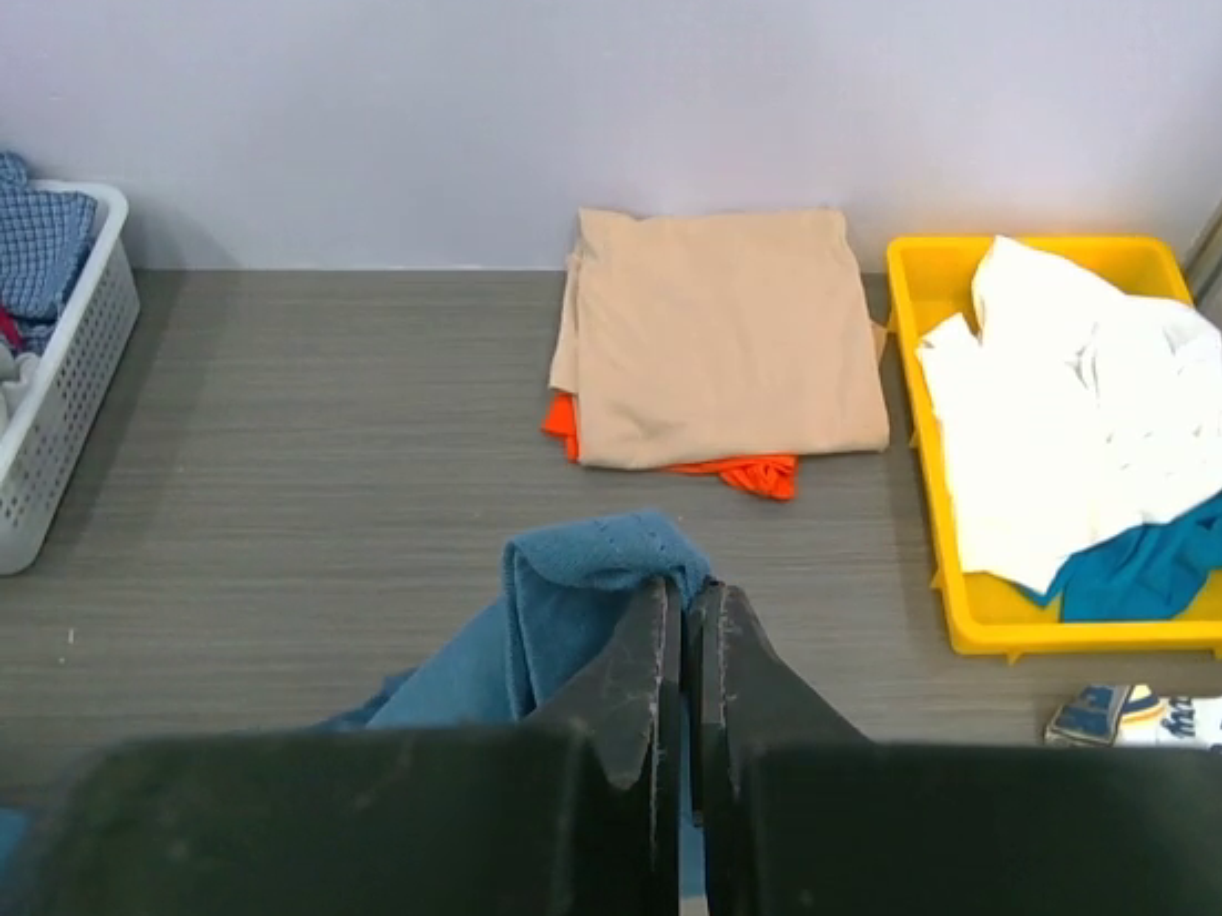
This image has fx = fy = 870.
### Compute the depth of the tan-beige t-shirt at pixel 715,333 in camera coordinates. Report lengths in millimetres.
712 millimetres

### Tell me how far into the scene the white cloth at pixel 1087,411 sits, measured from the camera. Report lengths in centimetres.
65 centimetres

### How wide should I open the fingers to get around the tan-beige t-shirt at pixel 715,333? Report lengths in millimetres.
253 millimetres

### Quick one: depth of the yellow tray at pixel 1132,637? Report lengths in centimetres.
56 centimetres

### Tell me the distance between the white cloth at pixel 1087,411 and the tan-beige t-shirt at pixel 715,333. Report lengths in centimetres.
29 centimetres

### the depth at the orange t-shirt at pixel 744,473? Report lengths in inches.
26 inches

